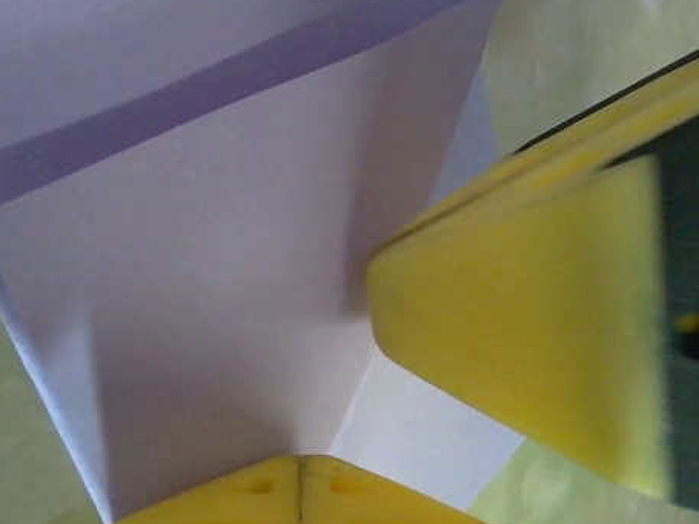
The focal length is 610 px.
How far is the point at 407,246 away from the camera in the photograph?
0.08m

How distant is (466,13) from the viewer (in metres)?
0.12

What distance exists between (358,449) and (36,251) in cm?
6.3

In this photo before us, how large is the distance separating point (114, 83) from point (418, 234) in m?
0.04

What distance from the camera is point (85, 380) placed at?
67mm

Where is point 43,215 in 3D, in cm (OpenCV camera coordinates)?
(-3.3, -0.5, 6.3)

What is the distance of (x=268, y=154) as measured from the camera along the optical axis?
0.274 ft

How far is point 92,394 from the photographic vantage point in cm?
6.8

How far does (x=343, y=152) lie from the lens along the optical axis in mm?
94

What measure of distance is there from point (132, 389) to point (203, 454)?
0.01 m

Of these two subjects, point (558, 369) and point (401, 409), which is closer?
point (558, 369)

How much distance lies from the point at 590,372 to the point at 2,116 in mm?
67

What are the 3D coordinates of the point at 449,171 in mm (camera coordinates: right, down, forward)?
(19, -17, 116)

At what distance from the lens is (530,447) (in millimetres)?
150

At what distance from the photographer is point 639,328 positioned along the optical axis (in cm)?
6.2

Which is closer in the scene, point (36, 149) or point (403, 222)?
point (36, 149)

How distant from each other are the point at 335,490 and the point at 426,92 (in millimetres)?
68

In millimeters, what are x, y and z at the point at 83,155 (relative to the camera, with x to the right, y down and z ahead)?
(-30, -12, 66)

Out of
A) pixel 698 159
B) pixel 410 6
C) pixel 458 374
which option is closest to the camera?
pixel 698 159

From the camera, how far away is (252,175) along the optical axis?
8.2 centimetres

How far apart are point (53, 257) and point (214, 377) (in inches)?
1.06

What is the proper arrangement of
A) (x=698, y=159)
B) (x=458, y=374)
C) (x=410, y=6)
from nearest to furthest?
(x=698, y=159) < (x=458, y=374) < (x=410, y=6)
